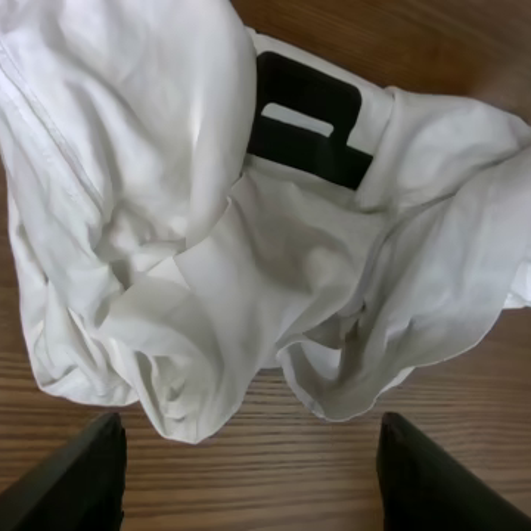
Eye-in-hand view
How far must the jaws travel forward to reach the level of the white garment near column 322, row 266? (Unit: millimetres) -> Around 155 mm to go.
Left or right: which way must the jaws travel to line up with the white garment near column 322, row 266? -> Right.
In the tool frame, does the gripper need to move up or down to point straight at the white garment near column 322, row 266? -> Move down.
